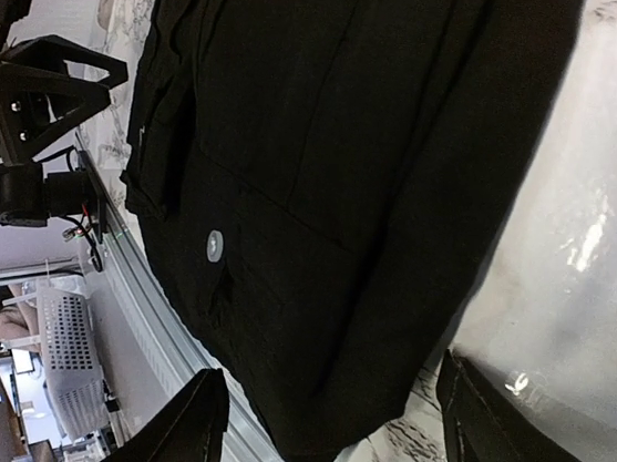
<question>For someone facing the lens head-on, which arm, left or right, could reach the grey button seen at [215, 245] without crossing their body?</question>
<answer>right</answer>
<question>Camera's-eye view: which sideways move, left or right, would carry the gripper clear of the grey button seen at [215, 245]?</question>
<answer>right</answer>
